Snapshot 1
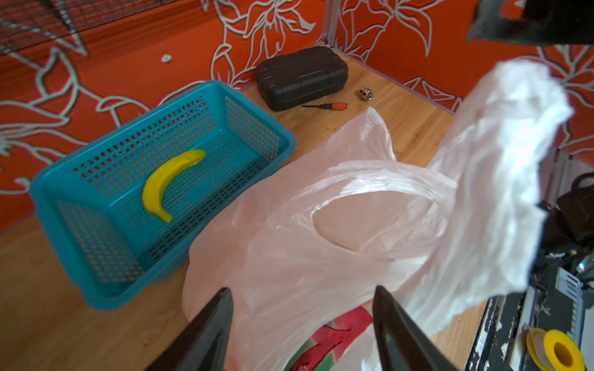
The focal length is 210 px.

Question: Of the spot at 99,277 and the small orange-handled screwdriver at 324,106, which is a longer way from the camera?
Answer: small orange-handled screwdriver at 324,106

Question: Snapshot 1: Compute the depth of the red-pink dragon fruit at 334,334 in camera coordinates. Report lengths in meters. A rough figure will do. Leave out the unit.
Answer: 0.26

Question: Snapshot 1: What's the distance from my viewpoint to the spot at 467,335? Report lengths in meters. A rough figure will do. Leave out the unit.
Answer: 0.34

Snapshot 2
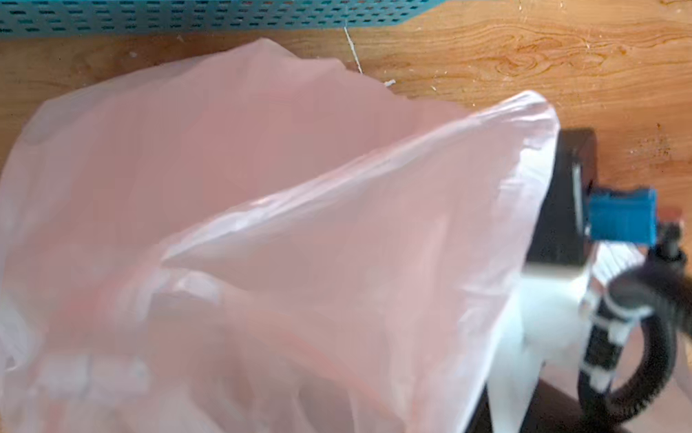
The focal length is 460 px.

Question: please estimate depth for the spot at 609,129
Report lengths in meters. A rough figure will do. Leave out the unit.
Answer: 0.40

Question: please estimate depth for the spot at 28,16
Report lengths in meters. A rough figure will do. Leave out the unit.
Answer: 0.23

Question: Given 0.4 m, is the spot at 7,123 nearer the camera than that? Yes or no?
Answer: Yes.

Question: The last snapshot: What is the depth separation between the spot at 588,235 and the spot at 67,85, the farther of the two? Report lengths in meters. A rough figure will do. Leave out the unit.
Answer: 0.16

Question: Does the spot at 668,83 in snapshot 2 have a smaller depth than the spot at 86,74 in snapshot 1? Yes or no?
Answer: No.

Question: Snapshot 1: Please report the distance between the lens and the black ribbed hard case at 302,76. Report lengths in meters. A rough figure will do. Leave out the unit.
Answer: 0.54

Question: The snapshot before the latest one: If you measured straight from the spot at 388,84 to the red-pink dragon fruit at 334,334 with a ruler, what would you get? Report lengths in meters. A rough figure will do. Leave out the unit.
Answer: 0.65

